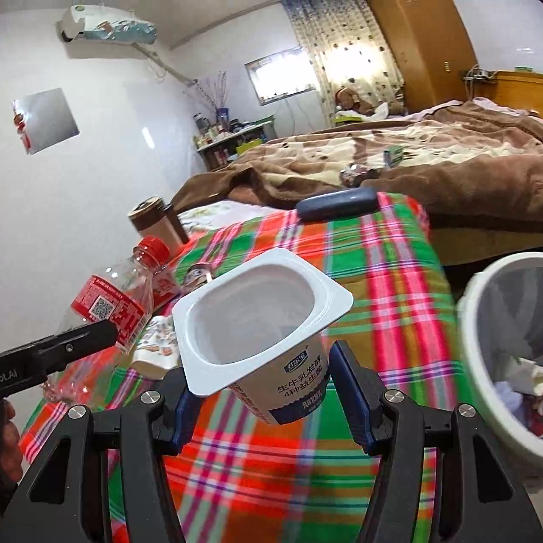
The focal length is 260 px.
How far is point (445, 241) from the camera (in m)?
0.558
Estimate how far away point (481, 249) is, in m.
0.533
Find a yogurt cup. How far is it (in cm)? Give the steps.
Location: (247, 330)
Endpoints: (180, 299), (326, 355)
Size in pixels = sqrt((326 - 180)^2 + (355 - 299)^2) = 156 px
Physical size: about 6.8 cm
Depth = focal length * physical size / size in pixels = 260 * 6.8 / 156 = 11.3 cm
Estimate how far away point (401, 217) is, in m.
0.346
